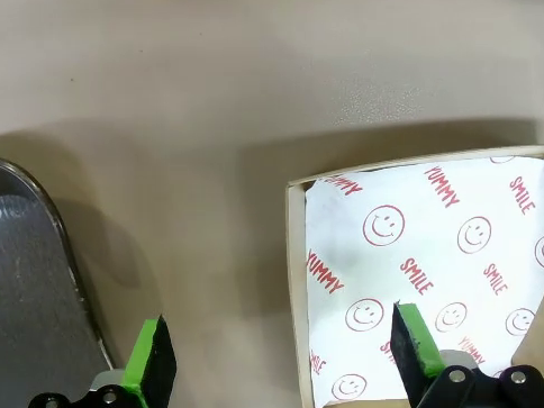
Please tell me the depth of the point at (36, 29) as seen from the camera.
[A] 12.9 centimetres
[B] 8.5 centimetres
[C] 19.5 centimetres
A

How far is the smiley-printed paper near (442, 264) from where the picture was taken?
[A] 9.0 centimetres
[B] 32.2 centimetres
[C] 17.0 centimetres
C

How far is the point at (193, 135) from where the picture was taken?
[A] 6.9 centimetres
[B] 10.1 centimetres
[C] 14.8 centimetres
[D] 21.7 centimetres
C

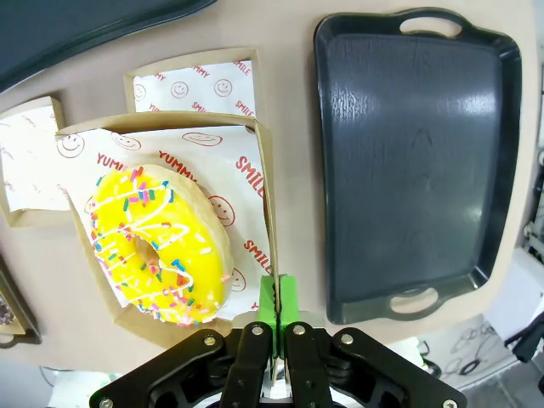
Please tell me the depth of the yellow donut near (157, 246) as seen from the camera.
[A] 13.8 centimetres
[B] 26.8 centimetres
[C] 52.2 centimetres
A

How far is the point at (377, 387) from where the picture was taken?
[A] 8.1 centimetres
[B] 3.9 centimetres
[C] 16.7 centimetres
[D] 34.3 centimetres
A

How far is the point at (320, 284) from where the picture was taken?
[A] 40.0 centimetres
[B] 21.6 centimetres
A

